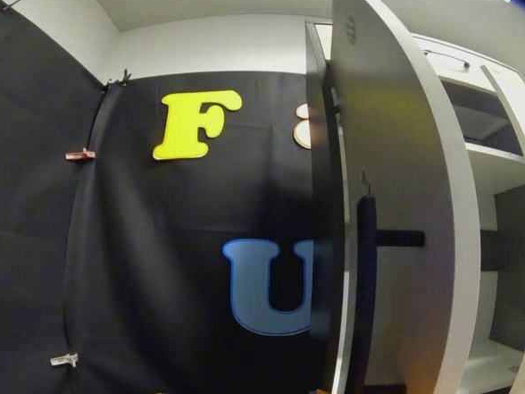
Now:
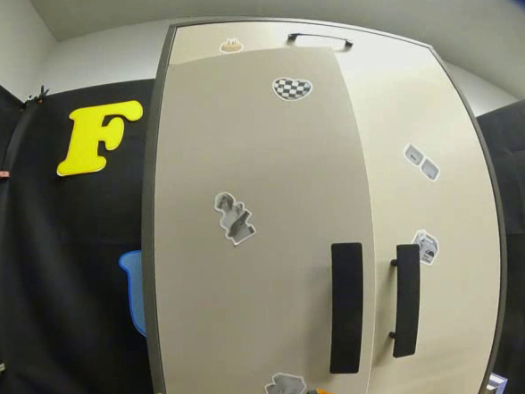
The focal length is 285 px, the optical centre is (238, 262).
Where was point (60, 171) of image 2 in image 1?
[156, 154]
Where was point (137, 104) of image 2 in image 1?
[235, 94]
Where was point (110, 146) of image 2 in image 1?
[211, 133]
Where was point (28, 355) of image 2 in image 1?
[106, 346]
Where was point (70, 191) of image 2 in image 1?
[167, 177]
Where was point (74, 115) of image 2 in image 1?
[167, 100]
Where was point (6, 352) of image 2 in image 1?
[81, 342]
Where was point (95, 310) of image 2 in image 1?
[192, 301]
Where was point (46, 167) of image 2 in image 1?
[139, 150]
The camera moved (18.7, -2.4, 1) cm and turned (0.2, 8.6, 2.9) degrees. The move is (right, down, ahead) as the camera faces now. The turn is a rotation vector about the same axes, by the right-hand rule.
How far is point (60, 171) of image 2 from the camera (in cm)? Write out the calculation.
In image 1: (156, 154)
Lens distortion: too large to triangulate
Depth ≈ 77.6 cm
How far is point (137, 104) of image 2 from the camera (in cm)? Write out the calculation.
In image 1: (235, 94)
Lens distortion: too large to triangulate
Depth ≈ 83.8 cm
